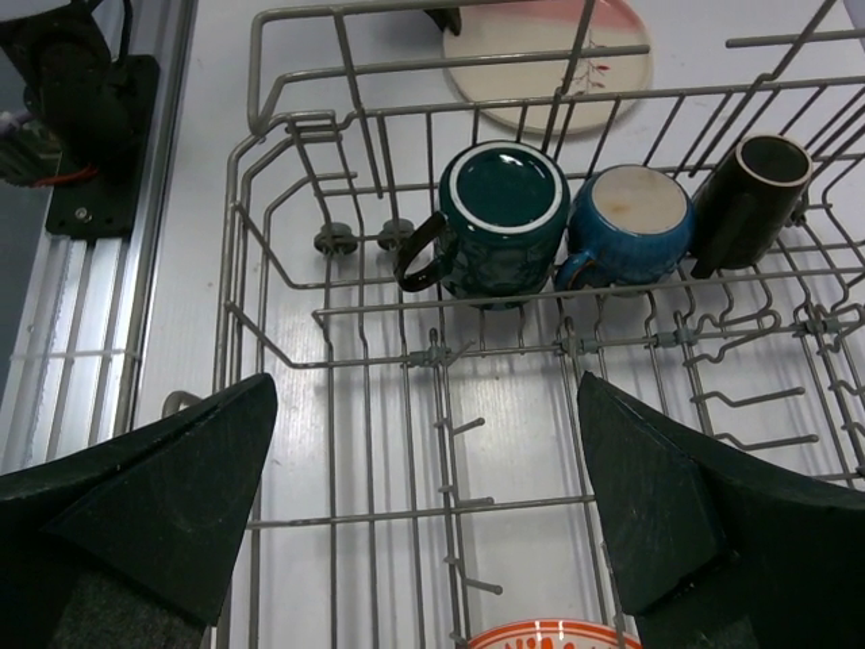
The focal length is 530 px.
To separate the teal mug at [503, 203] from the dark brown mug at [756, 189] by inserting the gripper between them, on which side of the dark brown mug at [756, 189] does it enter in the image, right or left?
Left
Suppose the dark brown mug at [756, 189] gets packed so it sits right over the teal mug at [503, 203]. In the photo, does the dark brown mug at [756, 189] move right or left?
Left
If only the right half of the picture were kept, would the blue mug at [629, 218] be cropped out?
No
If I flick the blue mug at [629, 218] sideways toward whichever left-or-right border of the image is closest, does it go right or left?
Right
